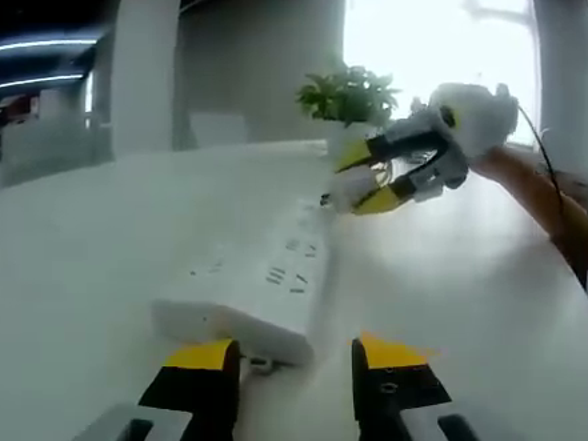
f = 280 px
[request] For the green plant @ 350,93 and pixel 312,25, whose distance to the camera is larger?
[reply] pixel 312,25
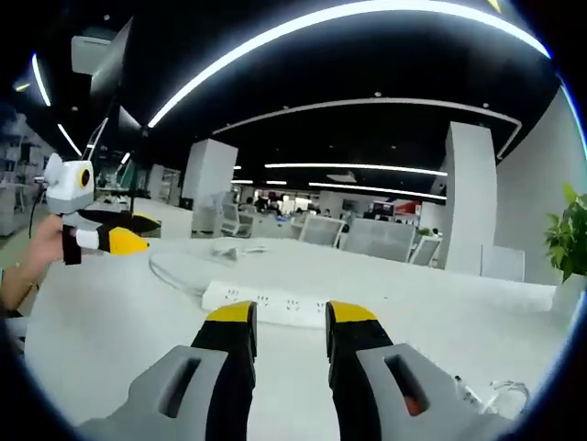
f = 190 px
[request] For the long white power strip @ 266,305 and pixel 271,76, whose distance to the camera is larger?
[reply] pixel 271,76
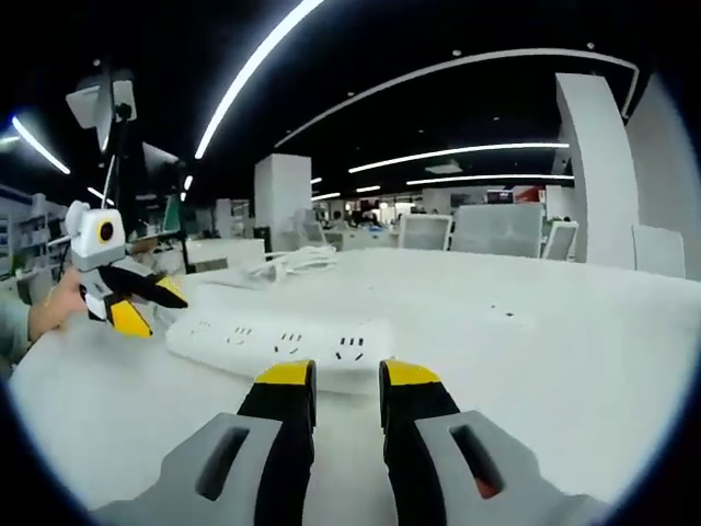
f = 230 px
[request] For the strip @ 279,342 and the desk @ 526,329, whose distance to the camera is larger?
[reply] the desk
